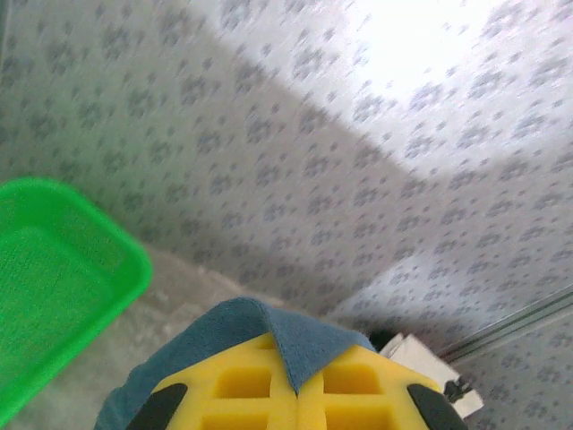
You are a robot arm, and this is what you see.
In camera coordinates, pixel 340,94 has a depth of 0.52 m.
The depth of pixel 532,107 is 0.54 m.
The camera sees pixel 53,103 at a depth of 0.53 m.
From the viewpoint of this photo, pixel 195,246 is 0.74 m away.
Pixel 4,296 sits 0.52 m from the camera.
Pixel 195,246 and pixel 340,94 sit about 0.43 m from each other.
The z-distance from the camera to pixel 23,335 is 0.50 m.
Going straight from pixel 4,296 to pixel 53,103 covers 0.30 m.
